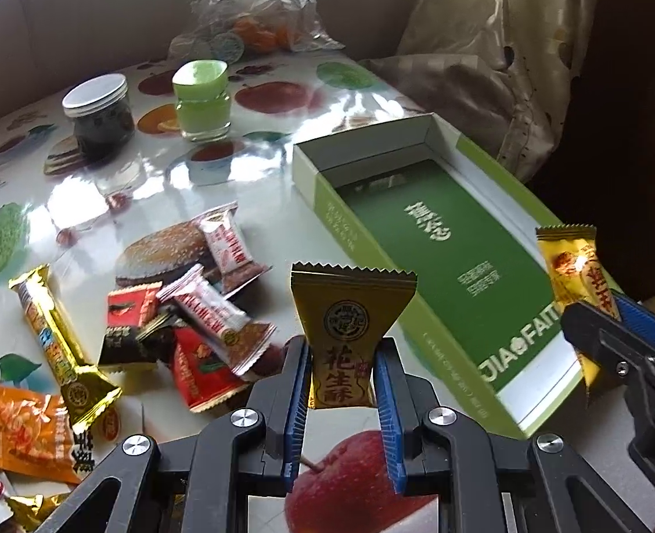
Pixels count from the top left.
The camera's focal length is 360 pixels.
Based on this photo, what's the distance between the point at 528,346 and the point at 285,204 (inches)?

7.9 inches

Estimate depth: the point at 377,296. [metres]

0.110 metres

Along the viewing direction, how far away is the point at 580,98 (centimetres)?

59.9 centimetres

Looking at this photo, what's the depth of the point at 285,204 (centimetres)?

26.4 centimetres

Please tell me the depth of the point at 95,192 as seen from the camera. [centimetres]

25.8 centimetres

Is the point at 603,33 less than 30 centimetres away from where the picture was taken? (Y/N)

N

